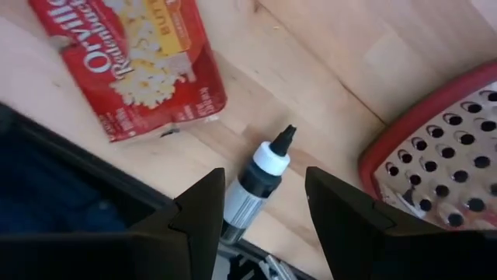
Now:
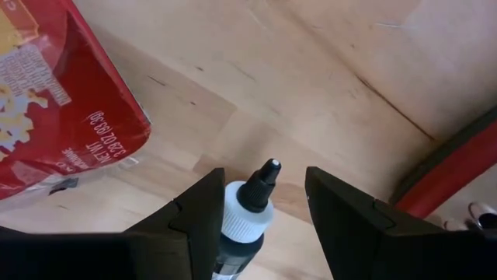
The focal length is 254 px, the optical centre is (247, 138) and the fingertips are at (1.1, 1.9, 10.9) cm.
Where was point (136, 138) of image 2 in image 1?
[220, 104]
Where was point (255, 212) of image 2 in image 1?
[279, 157]
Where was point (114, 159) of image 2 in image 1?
[207, 114]
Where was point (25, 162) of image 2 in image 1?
[164, 111]
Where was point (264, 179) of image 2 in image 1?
[286, 136]
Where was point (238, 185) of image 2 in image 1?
[269, 142]
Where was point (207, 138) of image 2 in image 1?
[254, 113]
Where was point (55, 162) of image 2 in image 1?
[178, 112]
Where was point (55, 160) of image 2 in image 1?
[179, 111]
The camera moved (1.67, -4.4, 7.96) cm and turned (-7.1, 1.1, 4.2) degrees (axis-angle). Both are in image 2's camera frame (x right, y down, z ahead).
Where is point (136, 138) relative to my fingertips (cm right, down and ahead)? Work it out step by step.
Match in image 1: (220, 104)
Lens distortion: small
Without the rotation = (220, 104) rotated by (7.1, -1.1, -4.2) degrees = (211, 73)
Parallax in x = 211 − 136 = 75 px
Pixels from centre = 211 − 247 = -36 px
Depth = (focal length × move right − pixels from centre × move ahead) / parallax = (254 × 1.67 − (-36) × 7.96) / 75 = (424.18 − (-286.56)) / 75 = 710.74 / 75 = 9.5 cm
Right of the camera = (x − centre x) × depth / focal length = (136 − 247) × 9.5 / 254 = -4.2 cm
Down from the camera = (y − centre y) × depth / focal length = (138 − 138) × 9.5 / 254 = 0.0 cm
From the fingertips = (right, down, depth) − fingertips = (-4.2, 0.0, 9.5) − (1.1, 1.9, 10.9) = (-5.3, -1.9, -1.4) cm
Between the fingers? no
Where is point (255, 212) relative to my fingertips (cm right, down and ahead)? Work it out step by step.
Match in image 1: (279, 157)
Lens distortion: small
Without the rotation = (279, 157) rotated by (7.1, -1.1, -4.2) degrees = (274, 123)
Parallax in y = 123 − 212 = -89 px
Pixels from centre = 123 − 138 = -15 px
Depth = (focal length × move down − pixels from centre × move ahead) / parallax = (254 × (-4.4) − (-15) × 7.96) / (-89) = (-1117.6 − (-119.4)) / (-89) = -998.2 / (-89) = 11.2 cm
Right of the camera = (x − centre x) × depth / focal length = (255 − 247) × 11.2 / 254 = 0.4 cm
Down from the camera = (y − centre y) × depth / focal length = (212 − 138) × 11.2 / 254 = 3.3 cm
From the fingertips = (right, down, depth) − fingertips = (0.4, 3.3, 11.2) − (1.1, 1.9, 10.9) = (-0.7, 1.4, 0.3) cm
Between the fingers? maybe
